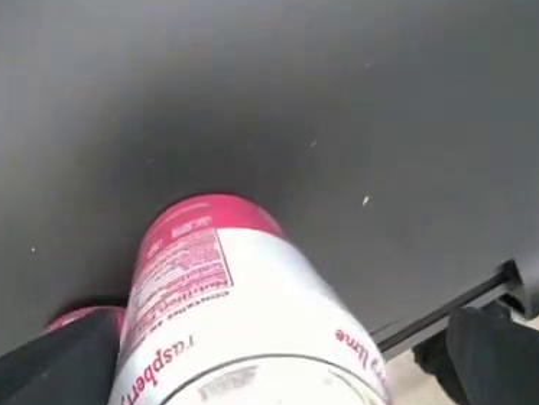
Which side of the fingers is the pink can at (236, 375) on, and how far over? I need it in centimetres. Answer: left by 1.1
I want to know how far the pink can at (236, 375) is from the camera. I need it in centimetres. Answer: 8.7
